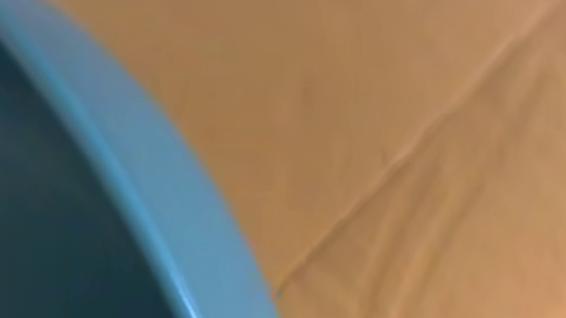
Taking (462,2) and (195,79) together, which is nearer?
(462,2)

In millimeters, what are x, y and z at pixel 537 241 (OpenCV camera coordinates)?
(188, 61, 387)

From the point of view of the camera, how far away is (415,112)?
1.272 feet

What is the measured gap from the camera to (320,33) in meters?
0.388

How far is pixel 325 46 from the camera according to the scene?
1.277 ft

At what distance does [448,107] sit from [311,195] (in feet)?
0.410

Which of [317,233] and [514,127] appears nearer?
[514,127]

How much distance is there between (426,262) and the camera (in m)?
0.417

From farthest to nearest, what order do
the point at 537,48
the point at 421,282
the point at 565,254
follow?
the point at 421,282
the point at 565,254
the point at 537,48

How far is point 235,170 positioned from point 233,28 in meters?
0.111

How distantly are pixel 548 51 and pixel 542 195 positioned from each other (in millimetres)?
100

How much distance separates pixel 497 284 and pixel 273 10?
0.267m

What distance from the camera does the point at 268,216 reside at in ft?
1.459

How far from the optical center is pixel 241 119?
423 millimetres

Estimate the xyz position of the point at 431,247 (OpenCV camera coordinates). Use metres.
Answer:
(0.116, 0.070, 0.412)

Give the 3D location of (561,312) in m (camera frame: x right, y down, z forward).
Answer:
(0.214, 0.117, 0.395)

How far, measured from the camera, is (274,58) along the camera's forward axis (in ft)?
1.318

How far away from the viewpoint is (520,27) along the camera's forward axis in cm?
35.2

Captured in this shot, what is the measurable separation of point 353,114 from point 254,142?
82 mm

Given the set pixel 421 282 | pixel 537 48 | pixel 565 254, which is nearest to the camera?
pixel 537 48

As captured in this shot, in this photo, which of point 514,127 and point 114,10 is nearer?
point 514,127

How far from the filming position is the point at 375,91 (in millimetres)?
391

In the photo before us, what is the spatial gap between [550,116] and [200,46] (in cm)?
25.6
